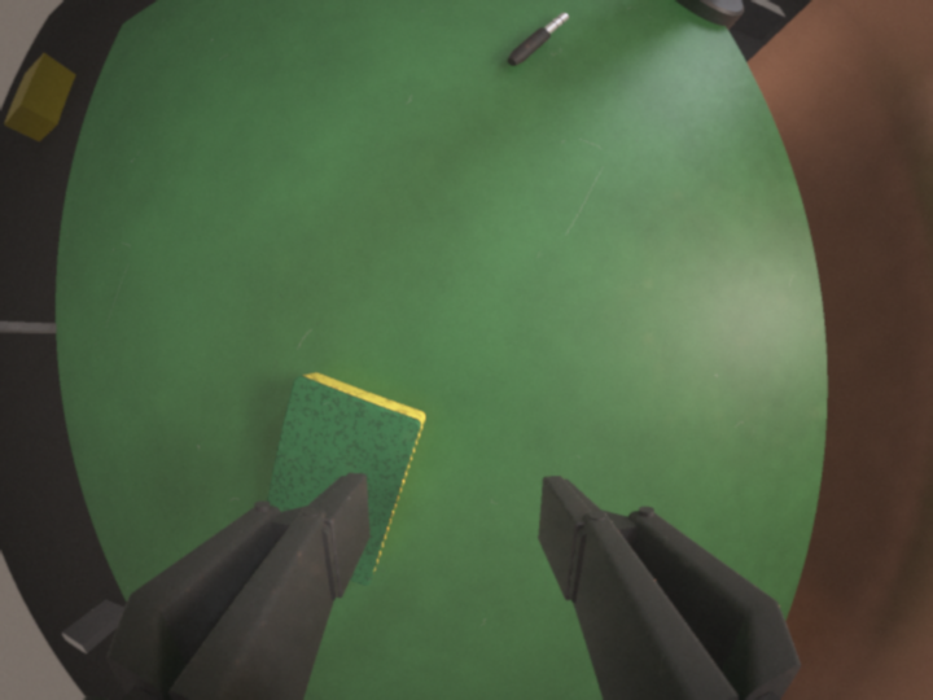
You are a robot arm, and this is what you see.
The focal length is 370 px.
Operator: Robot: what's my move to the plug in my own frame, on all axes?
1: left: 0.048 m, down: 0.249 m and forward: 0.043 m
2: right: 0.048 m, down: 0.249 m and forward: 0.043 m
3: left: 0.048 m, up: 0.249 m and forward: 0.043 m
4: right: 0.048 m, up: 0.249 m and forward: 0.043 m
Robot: 4
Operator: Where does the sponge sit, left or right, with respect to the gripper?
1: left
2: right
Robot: 1
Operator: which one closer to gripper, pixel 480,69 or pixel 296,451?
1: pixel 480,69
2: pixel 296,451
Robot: 2
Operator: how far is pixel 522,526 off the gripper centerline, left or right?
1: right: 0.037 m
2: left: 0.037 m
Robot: 1
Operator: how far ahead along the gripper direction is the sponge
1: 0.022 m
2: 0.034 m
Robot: 2
